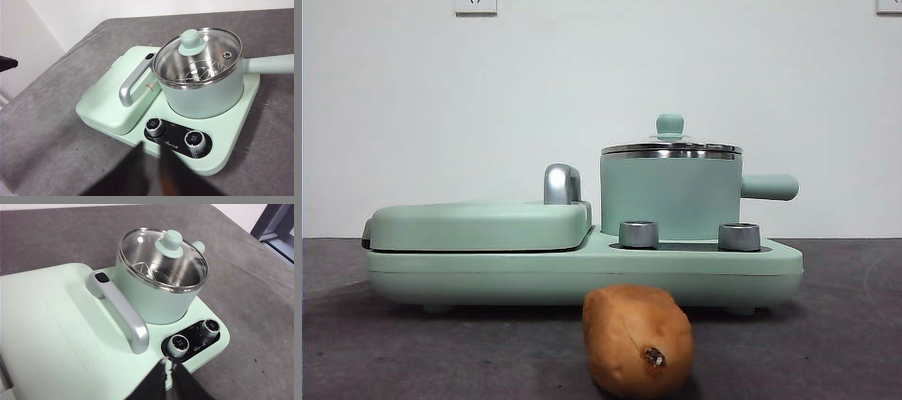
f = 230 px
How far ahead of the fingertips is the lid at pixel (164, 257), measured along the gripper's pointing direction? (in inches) 12.2 inches
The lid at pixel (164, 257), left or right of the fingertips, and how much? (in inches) 0.4 inches to the left
